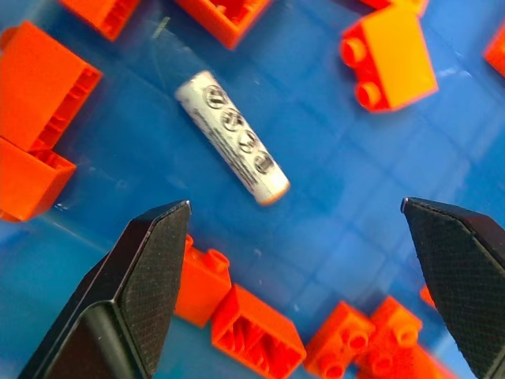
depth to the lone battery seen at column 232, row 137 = 11.5 cm
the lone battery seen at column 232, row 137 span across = 1.5 cm
